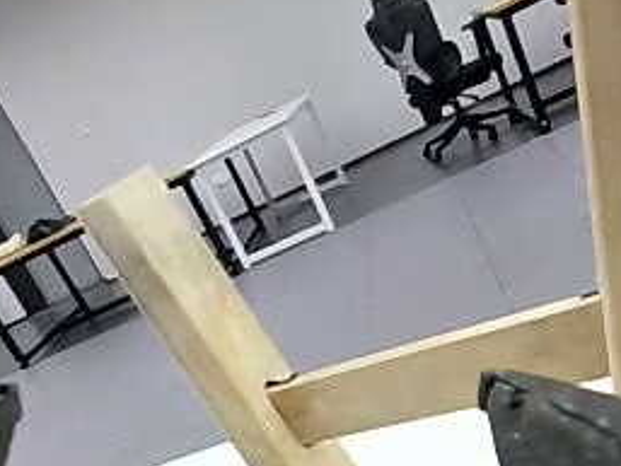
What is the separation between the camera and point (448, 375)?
233 millimetres

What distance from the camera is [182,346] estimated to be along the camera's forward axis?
0.804 feet

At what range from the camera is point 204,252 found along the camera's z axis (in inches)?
10.22

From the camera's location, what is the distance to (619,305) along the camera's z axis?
0.630 feet

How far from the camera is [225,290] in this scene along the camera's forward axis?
10.16 inches

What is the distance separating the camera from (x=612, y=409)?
0.076m

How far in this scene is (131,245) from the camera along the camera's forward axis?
0.242 m

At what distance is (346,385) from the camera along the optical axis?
24.5 cm

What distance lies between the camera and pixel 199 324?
0.244 meters
